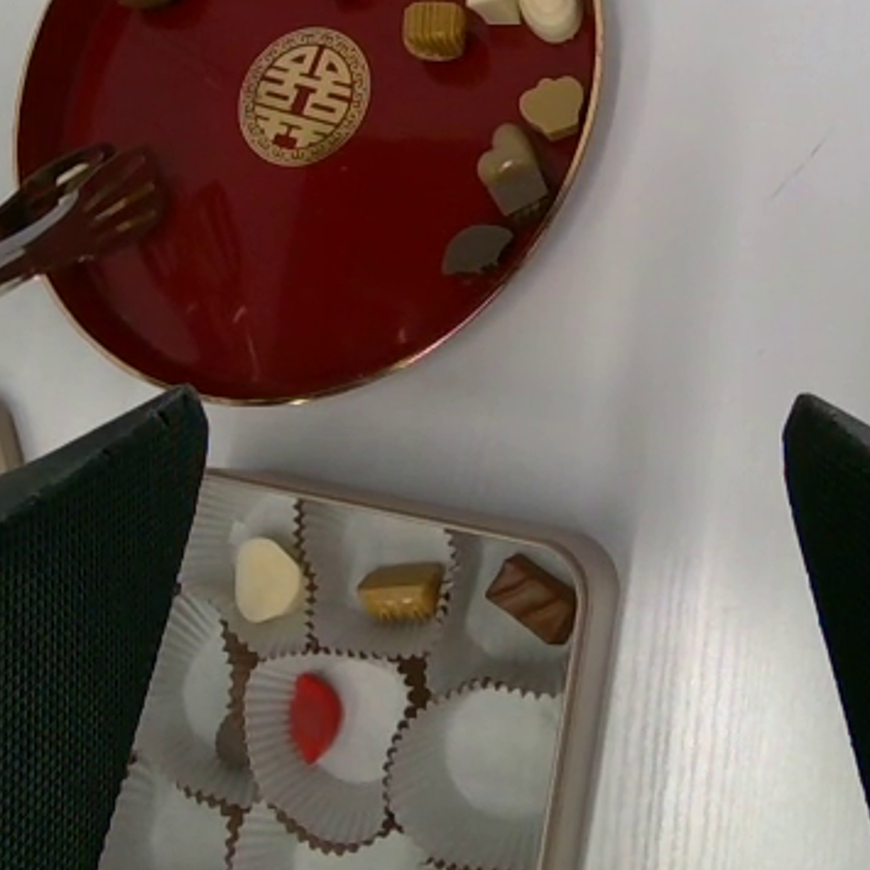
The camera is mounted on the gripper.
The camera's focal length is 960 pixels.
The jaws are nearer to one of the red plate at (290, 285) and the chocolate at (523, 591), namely the chocolate.
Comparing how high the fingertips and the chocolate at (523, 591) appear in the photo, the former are higher.
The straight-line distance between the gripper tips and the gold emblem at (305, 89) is 35 cm.
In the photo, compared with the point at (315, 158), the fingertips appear lower.
